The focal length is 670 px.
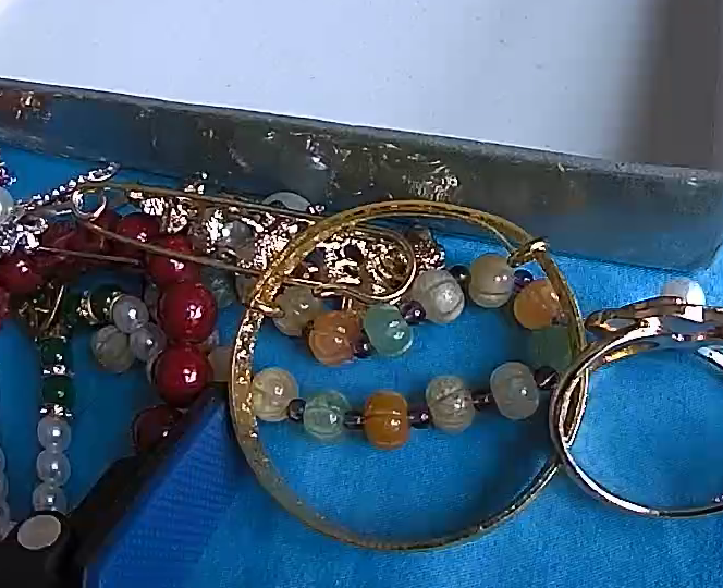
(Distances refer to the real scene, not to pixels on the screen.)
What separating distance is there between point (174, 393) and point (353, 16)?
11.2 centimetres

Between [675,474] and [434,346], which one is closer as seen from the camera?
[675,474]

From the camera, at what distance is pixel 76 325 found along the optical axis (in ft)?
0.472

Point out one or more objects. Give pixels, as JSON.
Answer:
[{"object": "thin gold hoop", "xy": [403, 377]}]

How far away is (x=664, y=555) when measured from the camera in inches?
3.83

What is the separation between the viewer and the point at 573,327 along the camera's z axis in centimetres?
10.7

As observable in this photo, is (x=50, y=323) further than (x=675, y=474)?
Yes

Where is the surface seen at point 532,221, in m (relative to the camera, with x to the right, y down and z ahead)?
(0.031, -0.013, 0.118)

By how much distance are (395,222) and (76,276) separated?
77mm

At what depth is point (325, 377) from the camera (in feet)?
0.419

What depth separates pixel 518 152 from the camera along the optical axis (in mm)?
104

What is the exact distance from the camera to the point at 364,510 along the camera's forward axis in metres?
0.114

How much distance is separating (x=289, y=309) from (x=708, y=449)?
3.16 inches

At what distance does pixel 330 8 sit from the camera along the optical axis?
0.179 metres

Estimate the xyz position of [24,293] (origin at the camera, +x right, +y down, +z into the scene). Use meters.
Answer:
(-0.082, 0.002, 0.148)

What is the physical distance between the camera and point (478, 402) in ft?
0.376

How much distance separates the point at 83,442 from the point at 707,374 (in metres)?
0.125

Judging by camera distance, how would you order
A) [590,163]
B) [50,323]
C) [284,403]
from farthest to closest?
[50,323], [284,403], [590,163]
